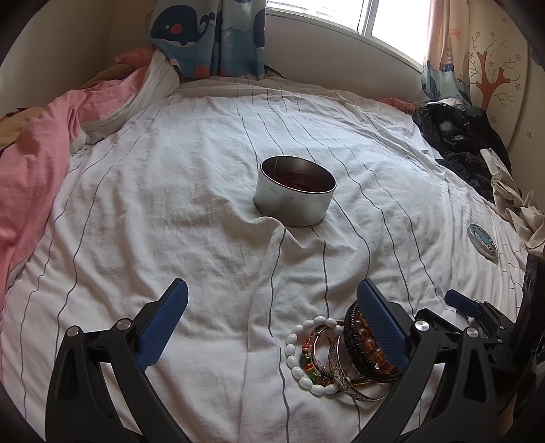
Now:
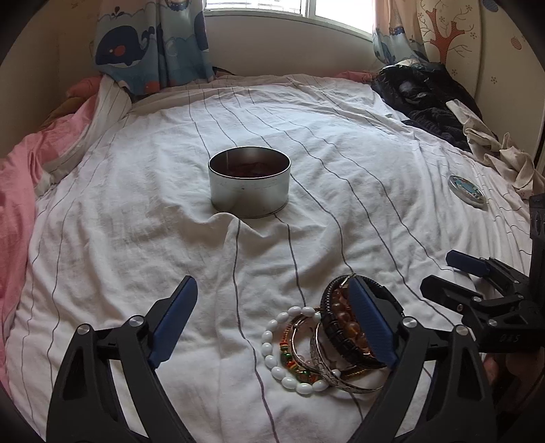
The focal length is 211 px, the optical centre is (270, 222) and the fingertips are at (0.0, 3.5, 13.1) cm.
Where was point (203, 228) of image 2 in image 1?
[249, 227]
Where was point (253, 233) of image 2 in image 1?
[295, 243]
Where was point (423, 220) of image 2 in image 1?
[439, 262]
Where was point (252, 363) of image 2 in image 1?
[277, 360]
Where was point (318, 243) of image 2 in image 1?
[348, 263]
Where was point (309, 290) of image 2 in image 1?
[333, 304]
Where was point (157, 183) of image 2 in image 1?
[205, 172]
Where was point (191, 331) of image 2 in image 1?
[222, 322]
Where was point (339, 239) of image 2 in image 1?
[367, 263]
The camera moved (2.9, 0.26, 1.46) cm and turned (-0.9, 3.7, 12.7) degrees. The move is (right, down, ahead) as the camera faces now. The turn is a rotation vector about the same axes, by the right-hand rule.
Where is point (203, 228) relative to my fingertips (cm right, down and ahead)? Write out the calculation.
In image 1: (249, 227)
Lens distortion: small
Corrected for the turn = (249, 227) rotated by (0.9, -3.7, -12.7) degrees = (237, 230)
Parallax in x = 237 - 203 = 34 px
Pixels from centre = 237 - 270 = -33 px
Depth = (focal length * move right - pixels from centre * move ahead) / parallax = (211 * 2.9 - (-33) * 1.46) / 34 = (611.9 - (-48.18)) / 34 = 660.08 / 34 = 19.4 cm
Right of the camera ≈ -6.4 cm
Down from the camera ≈ 0.6 cm
Offset = (right, down, depth) - fingertips = (-6.4, 0.6, 19.4) - (0.0, 3.5, 13.1) = (-6.4, -2.9, 6.3) cm
Between the fingers? no
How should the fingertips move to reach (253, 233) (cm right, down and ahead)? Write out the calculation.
In image 1: (295, 243)
Lens distortion: small
Corrected for the turn = (295, 243) rotated by (0.9, -3.7, -12.7) degrees = (285, 235)
Parallax in x = 285 - 253 = 32 px
Pixels from centre = 285 - 270 = 15 px
Depth = (focal length * move right - pixels from centre * move ahead) / parallax = (211 * 2.9 - 15 * 1.46) / 32 = (611.9 - 21.9) / 32 = 590 / 32 = 18.4 cm
Right of the camera = (x - centre x) * depth / focal length = (253 - 270) * 18.4 / 211 = -1.5 cm
Down from the camera = (y - centre y) * depth / focal length = (233 - 222) * 18.4 / 211 = 1.0 cm
Offset = (right, down, depth) - fingertips = (-1.5, 1.0, 18.4) - (0.0, 3.5, 13.1) = (-1.5, -2.5, 5.3) cm
Between the fingers? no
